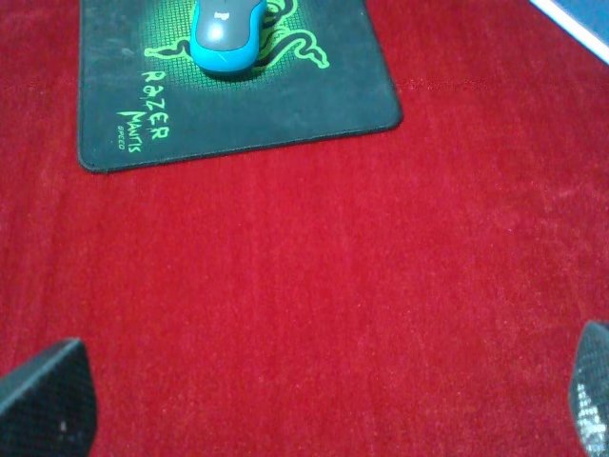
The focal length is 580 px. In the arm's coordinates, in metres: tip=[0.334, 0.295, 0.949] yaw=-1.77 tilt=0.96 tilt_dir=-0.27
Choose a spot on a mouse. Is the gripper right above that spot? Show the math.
Mouse: at (226, 26)
Spot straight below the gripper: below the image
Offset right in the image ≈ -0.049 m
Offset up in the image ≈ 0.333 m
Image right, in the arm's axes = (cos(yaw), sin(yaw)) = (cos(-1.77), sin(-1.77)) = (-0.198, -0.980)
Image up, in the arm's axes = (-sin(yaw), cos(yaw)) = (0.980, -0.198)
Move = offset right · image right + offset up · image up = -0.049 · (-0.198, -0.980) + 0.333 · (0.980, -0.198) = (0.336, -0.018) m
Target = tip + move = (0.334, 0.295) + (0.336, -0.018) = (0.670, 0.277) m
Length of the move = √(0.336² + (-0.018)²) = 0.336 m
Lined up (within 0.02 m)? 0.336 ≥ 0.02, so no
